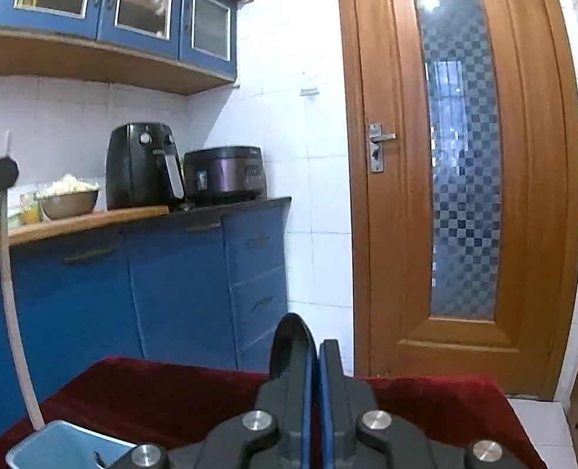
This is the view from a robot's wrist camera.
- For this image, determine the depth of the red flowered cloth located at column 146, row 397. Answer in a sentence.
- The depth is 15 in.
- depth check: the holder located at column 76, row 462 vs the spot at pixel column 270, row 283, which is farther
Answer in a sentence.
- I'd go with the spot at pixel column 270, row 283.
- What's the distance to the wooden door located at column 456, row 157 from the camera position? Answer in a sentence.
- I'd estimate 45 in.
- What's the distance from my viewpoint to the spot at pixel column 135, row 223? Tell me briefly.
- Maybe 32 in.
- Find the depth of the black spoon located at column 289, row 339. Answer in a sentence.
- It's about 5 in away.
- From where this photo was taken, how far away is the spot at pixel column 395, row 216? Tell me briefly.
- Estimated at 50 in.
